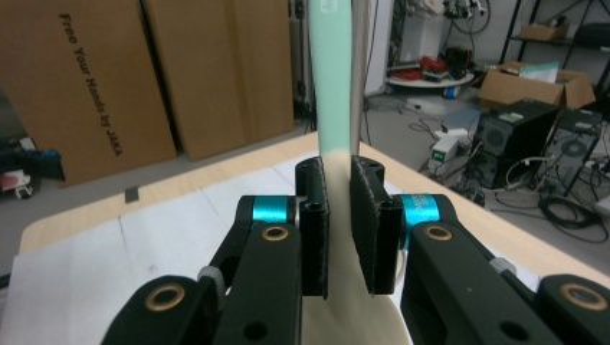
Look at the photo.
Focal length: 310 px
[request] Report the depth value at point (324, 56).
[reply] 101 mm
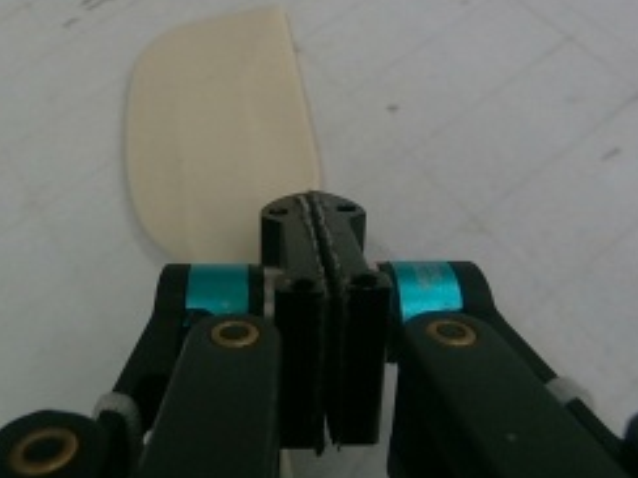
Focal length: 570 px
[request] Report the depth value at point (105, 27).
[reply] 137 mm
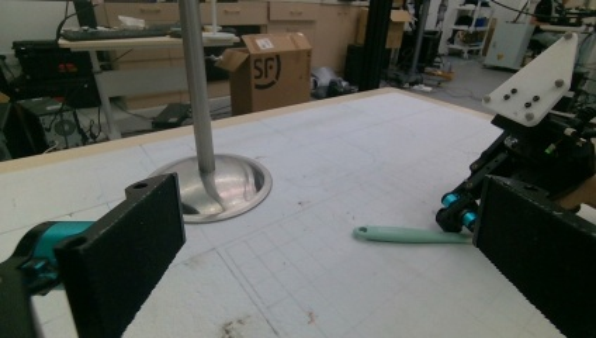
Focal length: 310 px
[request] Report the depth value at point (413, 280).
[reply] 250 mm
